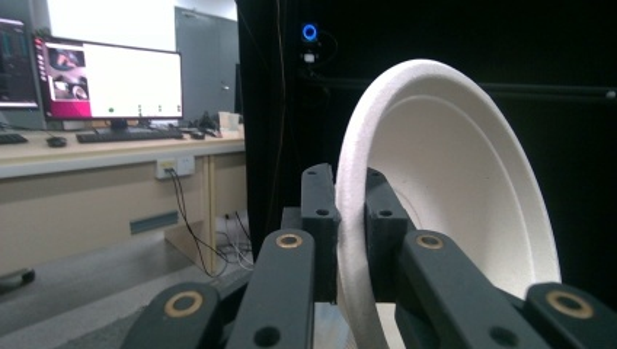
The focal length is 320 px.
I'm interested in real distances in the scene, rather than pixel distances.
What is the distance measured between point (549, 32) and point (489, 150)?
0.878 metres

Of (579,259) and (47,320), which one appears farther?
(47,320)

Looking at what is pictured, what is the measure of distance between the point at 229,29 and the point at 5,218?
4.000 m

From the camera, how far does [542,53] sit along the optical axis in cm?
82.7

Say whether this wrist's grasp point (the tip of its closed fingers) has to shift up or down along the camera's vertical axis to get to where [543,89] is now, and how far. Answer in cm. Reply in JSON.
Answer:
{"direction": "up", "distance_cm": 23.1}

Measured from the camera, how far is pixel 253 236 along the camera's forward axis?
1525 millimetres

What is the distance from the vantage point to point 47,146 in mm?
1201

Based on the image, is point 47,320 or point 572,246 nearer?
point 572,246

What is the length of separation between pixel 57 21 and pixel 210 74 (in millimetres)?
1713

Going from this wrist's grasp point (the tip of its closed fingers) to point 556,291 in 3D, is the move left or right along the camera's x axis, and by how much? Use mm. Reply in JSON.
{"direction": "right", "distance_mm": 37}

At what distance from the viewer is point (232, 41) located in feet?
14.715

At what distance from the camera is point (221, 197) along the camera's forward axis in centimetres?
167.0

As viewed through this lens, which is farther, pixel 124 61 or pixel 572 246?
pixel 124 61

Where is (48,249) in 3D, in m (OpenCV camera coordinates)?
(-0.973, 0.280, 1.171)

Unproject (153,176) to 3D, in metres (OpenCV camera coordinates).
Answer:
(-0.682, 0.009, 1.381)

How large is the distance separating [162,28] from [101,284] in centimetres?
327.4

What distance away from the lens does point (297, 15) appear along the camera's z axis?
1306 millimetres

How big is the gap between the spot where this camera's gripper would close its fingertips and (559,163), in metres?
0.971

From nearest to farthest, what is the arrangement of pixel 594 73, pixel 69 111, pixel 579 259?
pixel 594 73 < pixel 579 259 < pixel 69 111

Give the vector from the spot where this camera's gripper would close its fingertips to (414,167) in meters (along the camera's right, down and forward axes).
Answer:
(0.054, -0.011, 0.078)

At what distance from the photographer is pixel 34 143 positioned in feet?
4.012

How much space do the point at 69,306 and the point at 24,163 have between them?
0.716 metres

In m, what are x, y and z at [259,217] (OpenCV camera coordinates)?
(-0.233, 0.203, 1.501)

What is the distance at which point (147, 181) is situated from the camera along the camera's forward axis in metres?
1.366

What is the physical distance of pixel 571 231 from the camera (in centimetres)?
83.8

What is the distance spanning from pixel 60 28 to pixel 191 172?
9.255 ft

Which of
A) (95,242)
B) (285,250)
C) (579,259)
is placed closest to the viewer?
(285,250)
